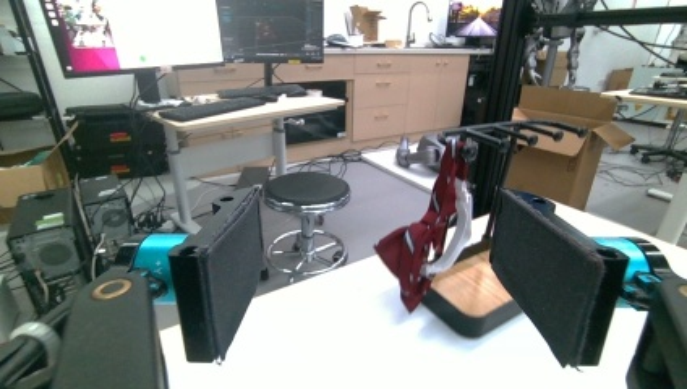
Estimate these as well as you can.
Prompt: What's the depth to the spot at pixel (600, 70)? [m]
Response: 5.20

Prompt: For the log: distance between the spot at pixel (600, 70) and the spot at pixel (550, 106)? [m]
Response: 4.24

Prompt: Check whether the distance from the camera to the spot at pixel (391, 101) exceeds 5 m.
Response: No

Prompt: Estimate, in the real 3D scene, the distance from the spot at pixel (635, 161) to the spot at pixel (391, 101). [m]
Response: 2.17

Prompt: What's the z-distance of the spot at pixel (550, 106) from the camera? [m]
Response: 2.10

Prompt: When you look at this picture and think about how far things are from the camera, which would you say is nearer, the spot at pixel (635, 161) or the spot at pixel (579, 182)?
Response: spot at pixel (579, 182)

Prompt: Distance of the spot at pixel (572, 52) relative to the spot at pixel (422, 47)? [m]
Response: 1.34

